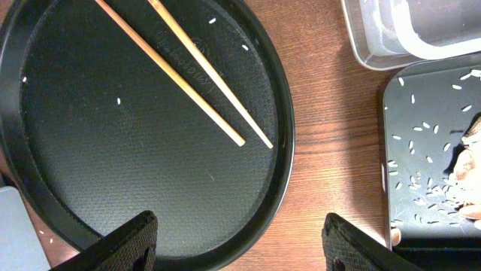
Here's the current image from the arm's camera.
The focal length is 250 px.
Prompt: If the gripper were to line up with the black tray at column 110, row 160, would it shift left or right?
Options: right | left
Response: left

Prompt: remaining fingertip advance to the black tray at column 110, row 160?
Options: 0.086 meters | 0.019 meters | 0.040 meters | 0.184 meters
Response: 0.184 meters

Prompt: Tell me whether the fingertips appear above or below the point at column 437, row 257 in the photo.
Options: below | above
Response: above

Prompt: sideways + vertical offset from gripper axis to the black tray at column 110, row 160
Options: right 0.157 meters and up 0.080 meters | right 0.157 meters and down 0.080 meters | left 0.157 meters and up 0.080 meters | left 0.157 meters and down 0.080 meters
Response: left 0.157 meters and down 0.080 meters

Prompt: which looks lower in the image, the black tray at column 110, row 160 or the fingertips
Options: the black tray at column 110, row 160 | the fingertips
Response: the fingertips

